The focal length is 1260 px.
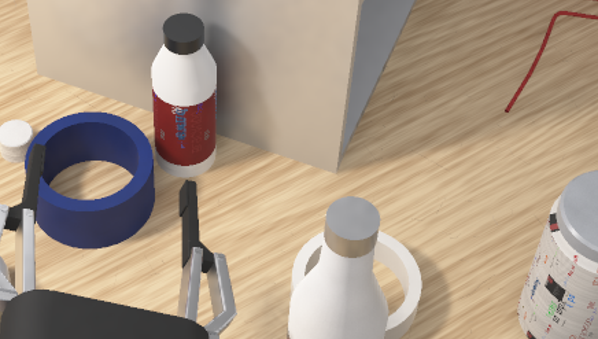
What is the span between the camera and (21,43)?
108.6cm

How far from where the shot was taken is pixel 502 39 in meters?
1.121

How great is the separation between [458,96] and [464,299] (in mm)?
203

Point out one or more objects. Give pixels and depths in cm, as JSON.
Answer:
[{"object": "jar", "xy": [593, 265], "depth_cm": 82.9}, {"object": "bottle", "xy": [184, 99], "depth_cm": 93.1}]

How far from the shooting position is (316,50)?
91.7 centimetres

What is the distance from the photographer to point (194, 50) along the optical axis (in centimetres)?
90.7

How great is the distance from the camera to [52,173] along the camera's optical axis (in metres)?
0.990

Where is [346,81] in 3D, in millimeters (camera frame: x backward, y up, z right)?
(-931, 65, 35)

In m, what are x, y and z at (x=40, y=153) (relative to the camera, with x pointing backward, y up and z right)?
(-0.764, 0.010, -0.158)

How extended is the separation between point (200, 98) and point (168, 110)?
0.028 meters

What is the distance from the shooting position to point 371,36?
1.100 meters

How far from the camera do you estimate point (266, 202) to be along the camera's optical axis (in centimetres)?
99.4

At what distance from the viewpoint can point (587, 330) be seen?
34.60 inches
